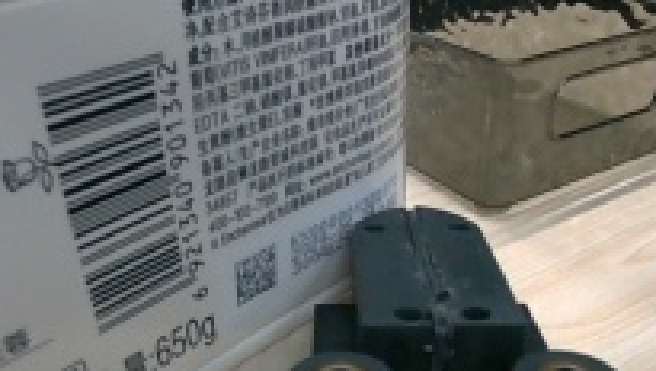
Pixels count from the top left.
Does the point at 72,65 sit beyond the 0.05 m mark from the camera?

yes

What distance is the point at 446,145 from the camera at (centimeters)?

Looks like 35.2 cm.

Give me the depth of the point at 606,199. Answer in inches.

13.7 in or so.

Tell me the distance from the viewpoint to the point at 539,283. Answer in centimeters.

29.0 cm, roughly.

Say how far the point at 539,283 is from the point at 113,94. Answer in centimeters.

23.8 cm or so.

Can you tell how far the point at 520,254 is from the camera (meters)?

Estimated at 0.308 m.

